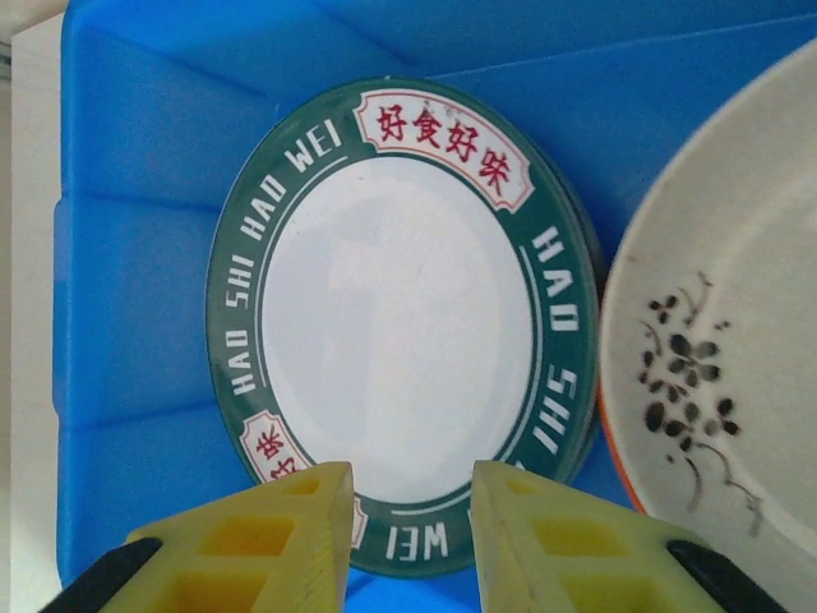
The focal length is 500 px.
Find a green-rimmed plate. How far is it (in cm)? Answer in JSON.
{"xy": [404, 296], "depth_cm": 19.4}
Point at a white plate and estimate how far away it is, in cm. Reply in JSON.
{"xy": [710, 318], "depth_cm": 12.6}
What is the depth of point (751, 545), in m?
0.121
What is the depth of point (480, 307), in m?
0.170
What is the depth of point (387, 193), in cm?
18.7
